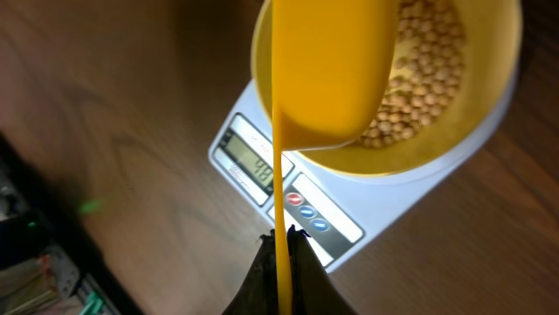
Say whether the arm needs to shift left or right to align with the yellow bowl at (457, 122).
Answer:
I'd say right.
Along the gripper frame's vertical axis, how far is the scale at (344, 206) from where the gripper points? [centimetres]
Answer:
The TCP, moving up or down in the gripper's frame to center on the scale at (344, 206), needs to go 5.2 cm down.
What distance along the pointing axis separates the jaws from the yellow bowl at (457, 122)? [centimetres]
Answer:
That'd be 8.0 cm.
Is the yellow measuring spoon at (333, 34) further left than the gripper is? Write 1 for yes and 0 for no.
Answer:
0
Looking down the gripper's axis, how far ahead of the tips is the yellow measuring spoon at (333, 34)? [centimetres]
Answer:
Approximately 2.7 cm.
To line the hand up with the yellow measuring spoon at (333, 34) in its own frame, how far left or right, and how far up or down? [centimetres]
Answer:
Move the gripper 1.8 cm to the right and 6.9 cm up.
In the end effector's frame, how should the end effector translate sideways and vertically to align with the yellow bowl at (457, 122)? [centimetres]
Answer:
To center the yellow bowl at (457, 122) on the tool axis, the gripper moves 10.0 cm to the right and 2.3 cm up.
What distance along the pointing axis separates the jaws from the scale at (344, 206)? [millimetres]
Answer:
Approx. 106 mm.
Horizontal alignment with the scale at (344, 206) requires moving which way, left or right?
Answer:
Easy: right.
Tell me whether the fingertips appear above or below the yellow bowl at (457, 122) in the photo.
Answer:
In the photo, the fingertips are below the yellow bowl at (457, 122).
